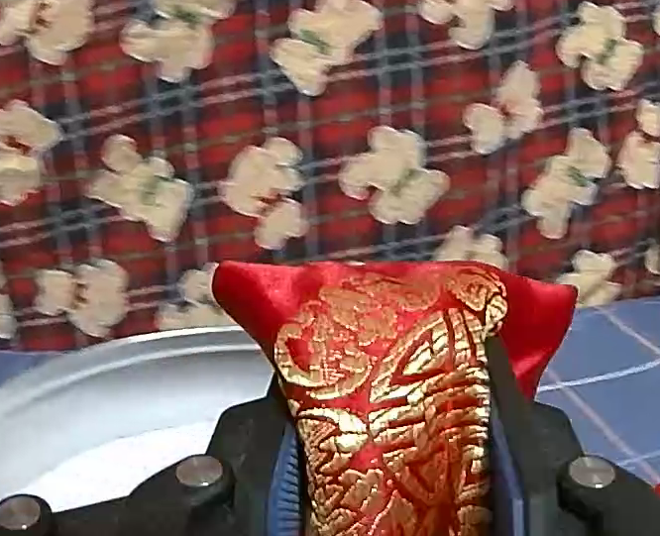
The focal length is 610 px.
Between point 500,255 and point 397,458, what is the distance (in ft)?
1.359

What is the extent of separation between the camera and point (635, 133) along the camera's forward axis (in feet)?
1.526

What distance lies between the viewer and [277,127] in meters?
0.428

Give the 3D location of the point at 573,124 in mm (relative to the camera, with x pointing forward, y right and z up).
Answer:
(455, 196, 114)

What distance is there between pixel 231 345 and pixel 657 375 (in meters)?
0.288

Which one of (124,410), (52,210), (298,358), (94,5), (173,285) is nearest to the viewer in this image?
(298,358)

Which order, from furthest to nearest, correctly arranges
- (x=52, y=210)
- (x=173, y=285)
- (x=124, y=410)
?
1. (x=173, y=285)
2. (x=52, y=210)
3. (x=124, y=410)

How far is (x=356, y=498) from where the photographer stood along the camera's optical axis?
0.089m

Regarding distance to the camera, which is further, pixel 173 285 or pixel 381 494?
pixel 173 285

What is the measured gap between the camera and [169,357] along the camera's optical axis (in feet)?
1.080

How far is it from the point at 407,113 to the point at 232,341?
212 millimetres

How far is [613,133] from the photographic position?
1.510ft

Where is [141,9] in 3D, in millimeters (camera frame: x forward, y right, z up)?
(375, -133, 172)

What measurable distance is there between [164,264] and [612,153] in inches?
14.72

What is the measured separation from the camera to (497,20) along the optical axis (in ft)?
1.341

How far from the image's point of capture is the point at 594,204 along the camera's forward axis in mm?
478

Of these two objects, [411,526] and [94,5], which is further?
[94,5]

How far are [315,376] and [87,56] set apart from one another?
0.366m

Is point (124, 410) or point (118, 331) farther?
point (118, 331)

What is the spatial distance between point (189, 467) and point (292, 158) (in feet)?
1.211

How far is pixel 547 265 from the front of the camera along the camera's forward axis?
490 millimetres

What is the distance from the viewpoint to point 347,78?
0.422 meters

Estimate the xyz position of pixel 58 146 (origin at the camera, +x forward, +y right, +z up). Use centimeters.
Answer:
(39.8, -19.5, 8.1)
